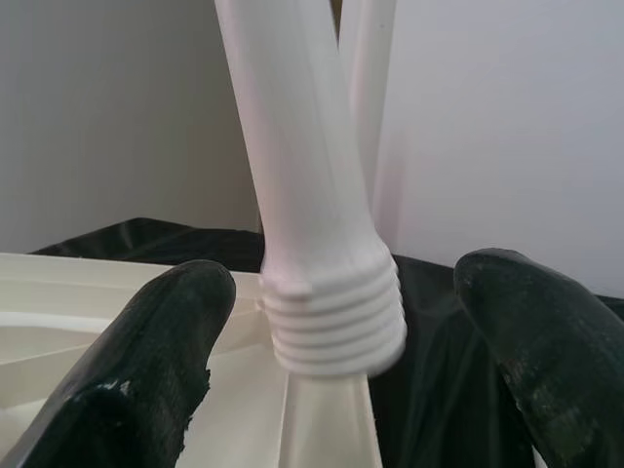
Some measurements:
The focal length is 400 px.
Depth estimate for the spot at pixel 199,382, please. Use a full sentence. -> From the lens, the spot at pixel 199,382 is about 3.0 inches away.
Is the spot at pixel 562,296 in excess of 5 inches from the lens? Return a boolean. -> false
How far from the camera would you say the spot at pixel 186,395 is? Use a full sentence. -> From the viewpoint of this photo, the spot at pixel 186,395 is 2.8 inches away.
